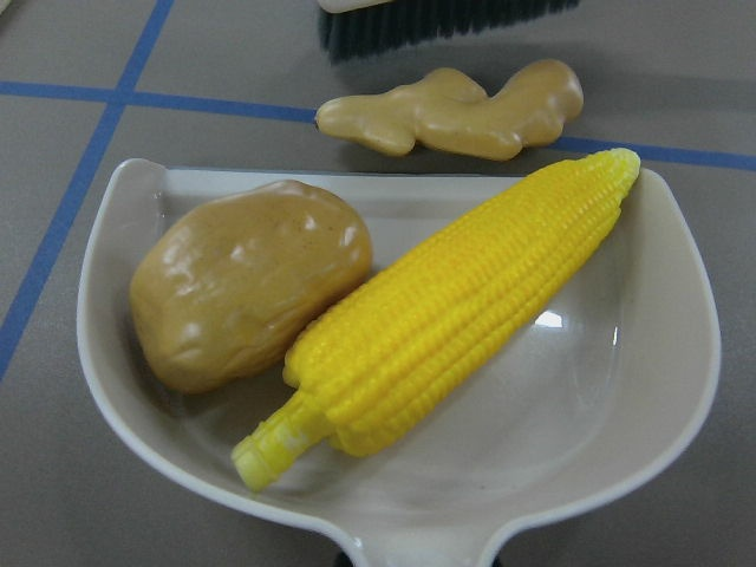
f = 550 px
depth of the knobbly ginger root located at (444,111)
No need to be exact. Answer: Approximately 0.27 m
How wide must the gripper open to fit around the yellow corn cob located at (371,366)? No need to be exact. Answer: Approximately 0.05 m
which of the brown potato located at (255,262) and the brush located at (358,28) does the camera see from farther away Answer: The brush
